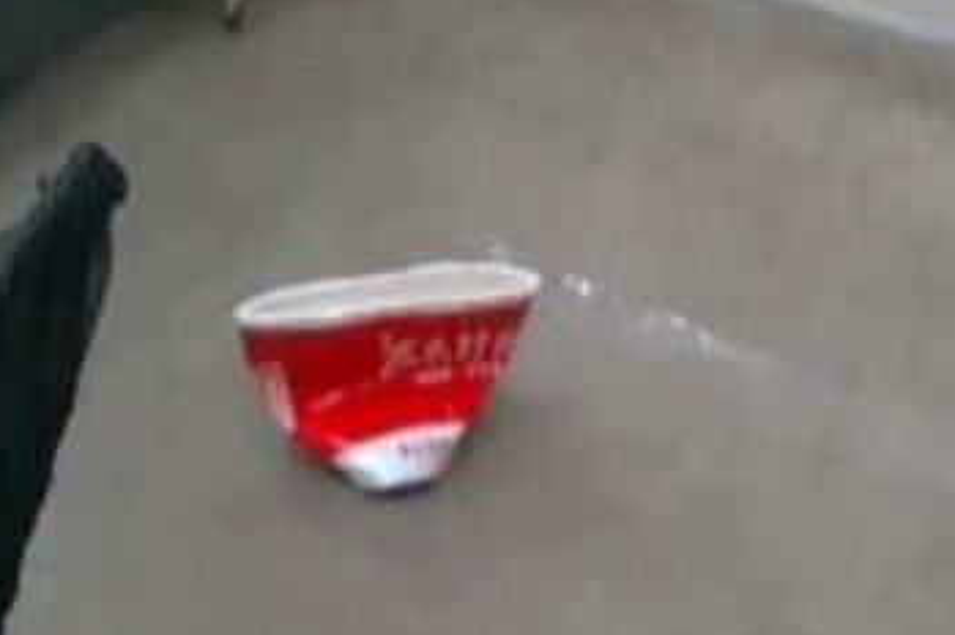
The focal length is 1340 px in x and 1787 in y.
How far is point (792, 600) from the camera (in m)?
0.689
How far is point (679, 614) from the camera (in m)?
0.678
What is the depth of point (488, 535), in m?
0.708
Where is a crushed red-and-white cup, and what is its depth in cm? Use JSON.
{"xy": [378, 365], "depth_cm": 72.1}
